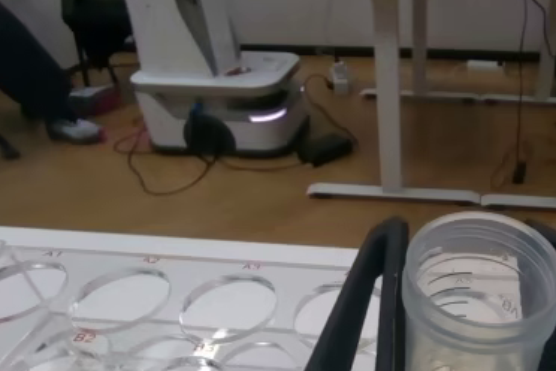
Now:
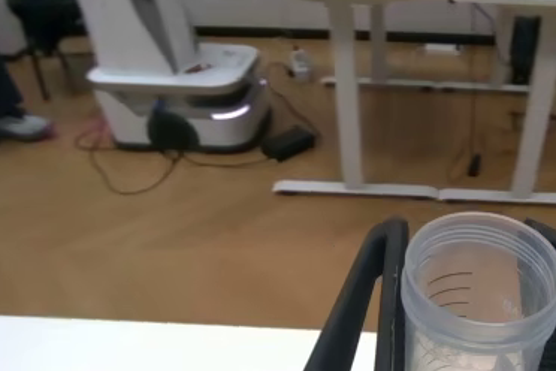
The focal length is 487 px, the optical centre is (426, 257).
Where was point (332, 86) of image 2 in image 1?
[372, 97]
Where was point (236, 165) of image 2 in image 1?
[272, 169]
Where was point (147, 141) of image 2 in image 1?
[183, 144]
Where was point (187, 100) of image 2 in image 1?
[225, 103]
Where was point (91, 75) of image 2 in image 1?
[134, 77]
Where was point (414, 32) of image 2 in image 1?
[456, 49]
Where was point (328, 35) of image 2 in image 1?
[371, 52]
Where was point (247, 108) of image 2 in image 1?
[284, 111]
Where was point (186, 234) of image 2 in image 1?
[216, 233]
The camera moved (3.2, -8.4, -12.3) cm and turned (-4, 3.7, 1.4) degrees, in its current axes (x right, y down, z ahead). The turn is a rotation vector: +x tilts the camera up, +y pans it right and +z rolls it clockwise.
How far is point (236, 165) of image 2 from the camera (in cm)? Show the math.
Same point in image 1: (272, 169)
Lens distortion: small
With the camera's turn undone = (272, 169) rotated by (4, -3.7, -1.4) degrees = (231, 135)
Disparity in y = 135 - 165 = -30 px
Pixels from centre = 135 - 257 = -122 px
Depth = (focal length * move down - pixels from centre * move ahead) / disparity = (487 * (-8.4) - (-122) * (-12.3)) / (-30) = (-4090.8 - 1500.6) / (-30) = -5591.4 / (-30) = 186.4 cm
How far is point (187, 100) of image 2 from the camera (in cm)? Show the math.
Same point in image 1: (225, 103)
Lens distortion: small
With the camera's turn undone = (225, 103) rotated by (4, -3.7, -1.4) degrees = (177, 65)
Disparity in y = 65 - 100 = -35 px
Pixels from centre = 65 - 257 = -192 px
Depth = (focal length * move down - pixels from centre * move ahead) / disparity = (487 * (-8.4) - (-192) * (-12.3)) / (-35) = (-4090.8 - 2361.6) / (-35) = -6452.4 / (-35) = 184.4 cm
